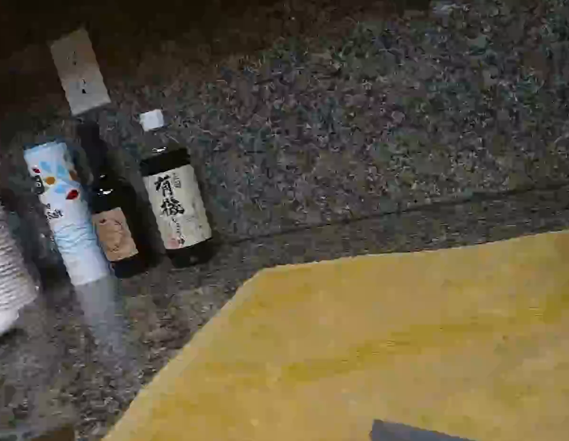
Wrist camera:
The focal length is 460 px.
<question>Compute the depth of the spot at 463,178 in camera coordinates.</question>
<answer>The depth is 61.1 cm.</answer>
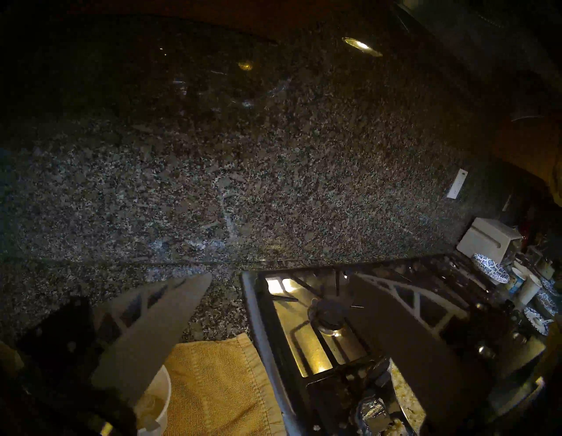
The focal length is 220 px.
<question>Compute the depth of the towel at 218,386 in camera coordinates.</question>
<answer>The depth is 26.3 cm.</answer>
